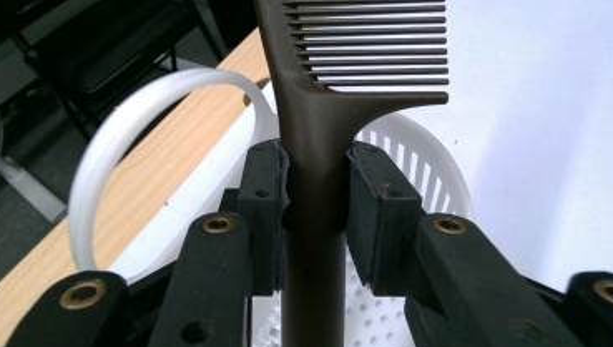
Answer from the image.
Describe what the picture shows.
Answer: A black two-jawed gripper grasps a dark comb by its handle over a white basket with a looped handle, with a white surface, a light wooden edge and a dark chair around it.
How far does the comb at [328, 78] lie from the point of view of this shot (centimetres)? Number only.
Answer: 10.0
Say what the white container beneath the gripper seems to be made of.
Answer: It seems to be made of plastic.
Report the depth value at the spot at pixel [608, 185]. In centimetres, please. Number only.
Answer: 21.1
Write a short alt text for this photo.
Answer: A robot gripper holds a dark comb above a white perforated basket.
